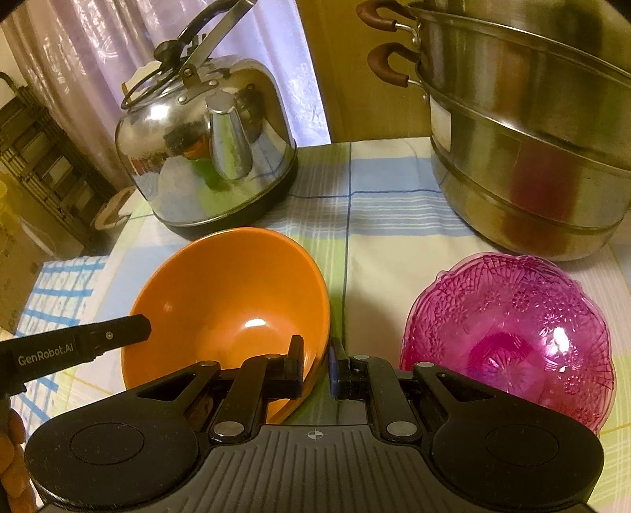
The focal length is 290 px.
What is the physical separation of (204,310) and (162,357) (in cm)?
4.7

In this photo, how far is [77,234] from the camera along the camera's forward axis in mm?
1501

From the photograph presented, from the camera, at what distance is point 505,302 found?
8.34 inches

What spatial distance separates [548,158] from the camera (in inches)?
5.96

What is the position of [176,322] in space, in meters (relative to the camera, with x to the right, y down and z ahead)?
(-0.099, 0.038, 0.194)

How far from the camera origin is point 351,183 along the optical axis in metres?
0.38

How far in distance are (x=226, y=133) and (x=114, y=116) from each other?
5.426ft

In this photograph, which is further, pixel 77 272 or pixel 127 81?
pixel 127 81

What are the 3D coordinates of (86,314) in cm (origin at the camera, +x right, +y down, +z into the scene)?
(-34.9, 6.7, 35.0)

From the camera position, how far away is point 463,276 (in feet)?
0.71

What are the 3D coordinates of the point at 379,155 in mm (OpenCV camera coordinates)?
(97, -171, 405)

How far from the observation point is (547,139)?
0.465 feet

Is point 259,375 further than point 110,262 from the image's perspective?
No

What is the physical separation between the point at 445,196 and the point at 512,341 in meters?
0.18

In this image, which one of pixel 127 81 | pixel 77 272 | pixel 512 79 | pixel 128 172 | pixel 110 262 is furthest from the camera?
pixel 127 81

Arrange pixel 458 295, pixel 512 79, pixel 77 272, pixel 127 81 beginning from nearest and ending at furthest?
pixel 512 79 → pixel 458 295 → pixel 77 272 → pixel 127 81

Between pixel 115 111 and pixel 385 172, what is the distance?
5.418 feet

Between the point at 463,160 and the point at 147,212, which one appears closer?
the point at 463,160

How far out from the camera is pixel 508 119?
0.16 meters

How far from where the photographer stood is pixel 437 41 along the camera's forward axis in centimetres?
16.6

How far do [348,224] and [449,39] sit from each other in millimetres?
231

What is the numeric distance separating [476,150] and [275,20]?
118.5 centimetres

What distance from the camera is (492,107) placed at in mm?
163
